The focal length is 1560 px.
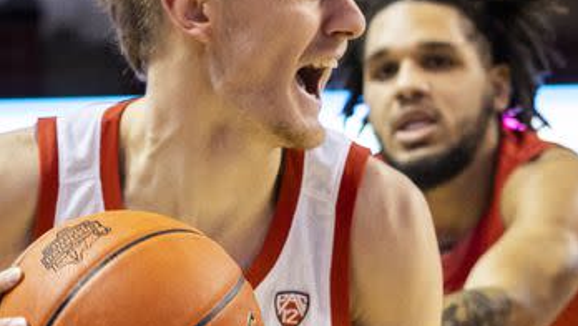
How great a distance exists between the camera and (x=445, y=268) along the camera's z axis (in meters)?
3.71

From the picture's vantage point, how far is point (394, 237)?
257 centimetres

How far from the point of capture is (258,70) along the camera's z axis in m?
2.49

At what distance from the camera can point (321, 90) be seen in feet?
8.64

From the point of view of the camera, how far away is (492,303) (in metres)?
3.28

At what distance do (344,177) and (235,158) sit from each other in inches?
7.7

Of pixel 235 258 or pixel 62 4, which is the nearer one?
pixel 235 258

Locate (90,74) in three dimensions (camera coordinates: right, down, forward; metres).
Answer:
(-1.95, -0.87, 15.55)

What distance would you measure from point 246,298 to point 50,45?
48.7 ft

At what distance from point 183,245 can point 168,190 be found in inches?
18.3

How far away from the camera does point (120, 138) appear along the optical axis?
8.73 feet

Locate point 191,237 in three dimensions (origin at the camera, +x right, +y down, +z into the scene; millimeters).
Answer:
(-135, 103, 2189)

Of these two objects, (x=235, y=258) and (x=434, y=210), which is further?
(x=434, y=210)

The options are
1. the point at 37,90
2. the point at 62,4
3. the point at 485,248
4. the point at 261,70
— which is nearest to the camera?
the point at 261,70

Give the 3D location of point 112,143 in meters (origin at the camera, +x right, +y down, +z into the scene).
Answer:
(-0.29, -0.03, 2.62)

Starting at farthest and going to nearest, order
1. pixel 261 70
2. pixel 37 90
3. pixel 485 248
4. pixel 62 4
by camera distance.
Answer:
pixel 62 4 > pixel 37 90 > pixel 485 248 > pixel 261 70

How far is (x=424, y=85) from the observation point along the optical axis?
383 cm

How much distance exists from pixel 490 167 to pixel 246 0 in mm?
1503

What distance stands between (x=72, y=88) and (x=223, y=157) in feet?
40.2

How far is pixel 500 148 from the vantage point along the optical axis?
12.7ft

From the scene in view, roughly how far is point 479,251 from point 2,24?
13609mm

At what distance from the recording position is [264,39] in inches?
97.5

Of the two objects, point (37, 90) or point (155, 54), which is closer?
point (155, 54)
